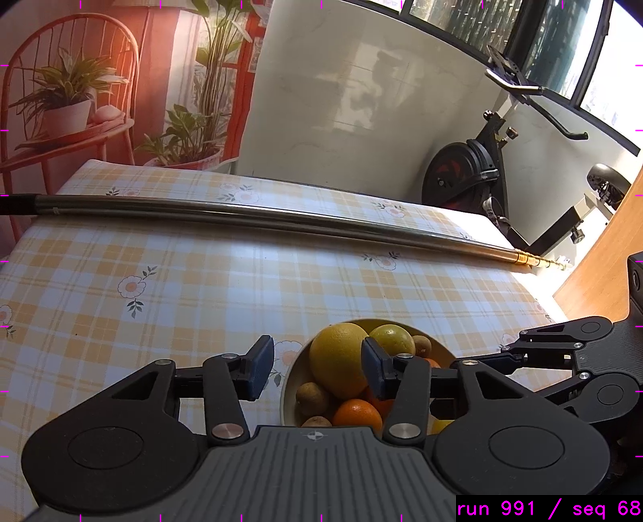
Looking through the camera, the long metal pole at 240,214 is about 36.8 centimeters away.
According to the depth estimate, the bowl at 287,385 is 21.7 centimeters from the camera.
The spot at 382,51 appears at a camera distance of 109.6 centimeters.
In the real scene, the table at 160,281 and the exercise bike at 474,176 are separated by 125.4 centimeters, point to point.
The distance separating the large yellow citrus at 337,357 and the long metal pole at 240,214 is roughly 23.0 centimeters.
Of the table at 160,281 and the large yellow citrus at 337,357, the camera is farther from the table.
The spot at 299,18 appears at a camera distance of 93.9 centimeters.
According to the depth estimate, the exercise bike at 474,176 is 111.5 centimeters from the camera.
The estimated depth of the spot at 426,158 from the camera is 153.2 centimeters.
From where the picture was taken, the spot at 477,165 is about 111.7 centimeters away.
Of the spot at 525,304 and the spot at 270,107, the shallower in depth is the spot at 525,304.
